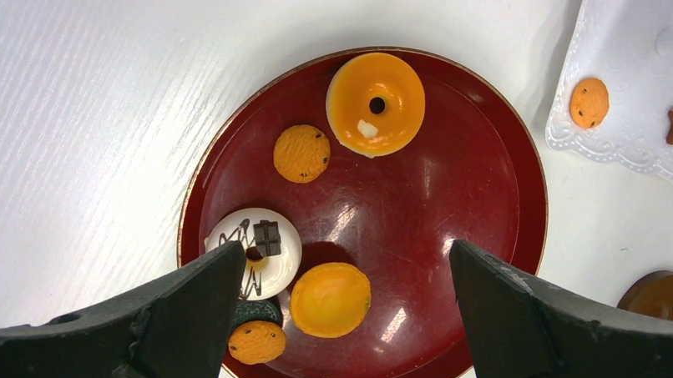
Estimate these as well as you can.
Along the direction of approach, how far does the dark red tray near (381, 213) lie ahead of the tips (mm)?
about 102 mm
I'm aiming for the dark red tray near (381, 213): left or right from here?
right
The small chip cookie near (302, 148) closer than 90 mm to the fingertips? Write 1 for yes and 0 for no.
0
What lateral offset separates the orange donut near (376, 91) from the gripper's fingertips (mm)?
right 19 mm
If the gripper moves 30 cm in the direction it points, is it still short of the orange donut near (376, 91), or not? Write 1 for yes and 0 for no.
0
